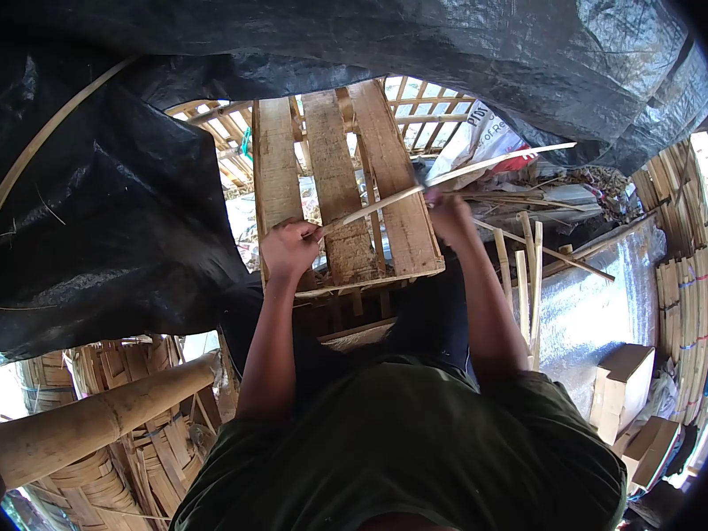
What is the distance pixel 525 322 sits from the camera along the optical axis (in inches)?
24.98

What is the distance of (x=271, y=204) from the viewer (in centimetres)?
51.8

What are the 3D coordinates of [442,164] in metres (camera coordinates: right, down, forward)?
(0.369, -0.412, 1.030)

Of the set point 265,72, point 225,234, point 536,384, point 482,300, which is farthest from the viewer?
point 225,234

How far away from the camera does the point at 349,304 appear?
2.518 ft

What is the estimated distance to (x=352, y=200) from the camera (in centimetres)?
53.2

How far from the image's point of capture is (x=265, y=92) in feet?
1.737

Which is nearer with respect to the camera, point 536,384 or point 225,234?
point 536,384

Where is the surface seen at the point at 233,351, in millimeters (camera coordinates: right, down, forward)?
(-284, 207, 582)

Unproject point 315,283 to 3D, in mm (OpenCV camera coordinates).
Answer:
(-69, 32, 485)

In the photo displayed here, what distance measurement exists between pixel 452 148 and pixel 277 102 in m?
0.727

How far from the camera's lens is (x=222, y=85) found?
51.4cm

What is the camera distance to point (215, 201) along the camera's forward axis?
2.671 ft

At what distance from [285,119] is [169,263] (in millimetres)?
448

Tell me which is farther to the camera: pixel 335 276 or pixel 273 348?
pixel 335 276

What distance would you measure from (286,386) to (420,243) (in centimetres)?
35.2

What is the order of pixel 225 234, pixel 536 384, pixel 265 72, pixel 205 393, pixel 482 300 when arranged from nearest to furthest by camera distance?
pixel 536 384, pixel 482 300, pixel 265 72, pixel 205 393, pixel 225 234

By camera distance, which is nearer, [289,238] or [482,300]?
[482,300]

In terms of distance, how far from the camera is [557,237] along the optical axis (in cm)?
130.2

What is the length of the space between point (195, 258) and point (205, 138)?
0.361 m

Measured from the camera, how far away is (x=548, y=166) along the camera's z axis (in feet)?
4.395

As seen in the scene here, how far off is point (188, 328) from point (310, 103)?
68.9 centimetres

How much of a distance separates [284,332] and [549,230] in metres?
1.596
